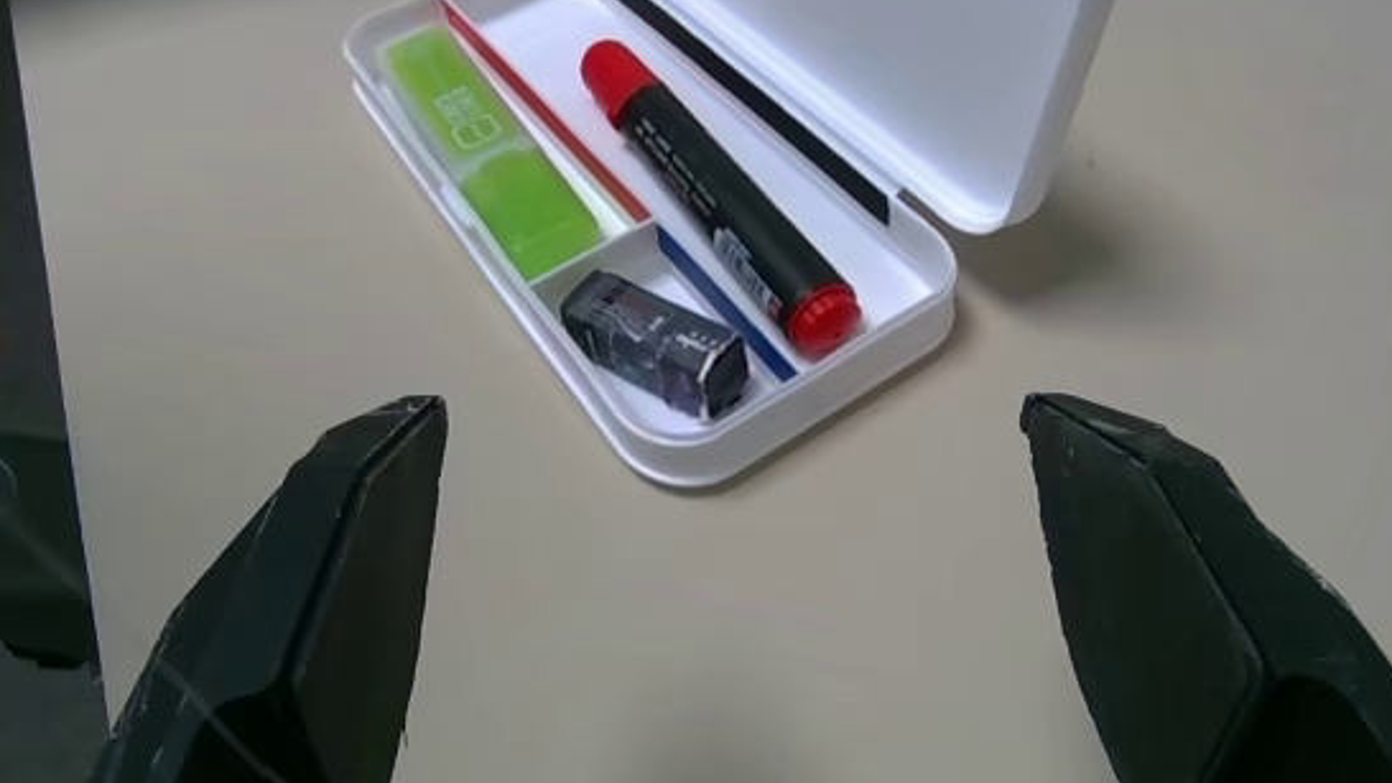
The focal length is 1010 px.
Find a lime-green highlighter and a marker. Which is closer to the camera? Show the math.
Lime-green highlighter: at (506, 177), depth ≈ 25.5 cm
Marker: at (778, 266), depth ≈ 22.2 cm
Comparison: 22.2 < 25.5
Answer: marker
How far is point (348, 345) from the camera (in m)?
0.248
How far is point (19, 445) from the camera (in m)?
0.420
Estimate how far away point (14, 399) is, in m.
1.287
